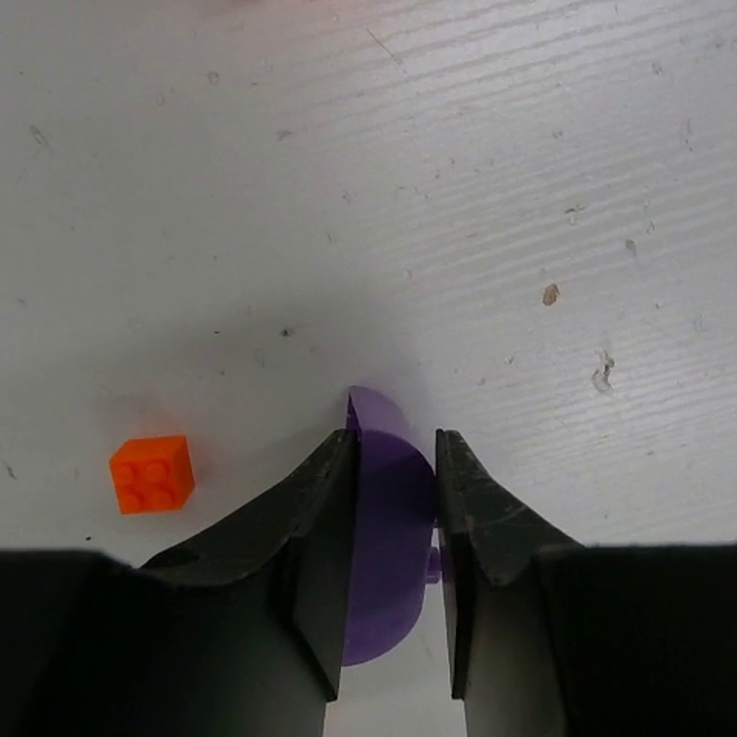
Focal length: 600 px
If the robot turns its camera a little to the left, does the orange lego @ (x=154, y=473) move toward the middle of the view? Answer: yes
A tool is carried from the purple lego @ (x=389, y=530) straight over to the orange lego @ (x=154, y=473). Does it head right or left in the picture? Answer: left
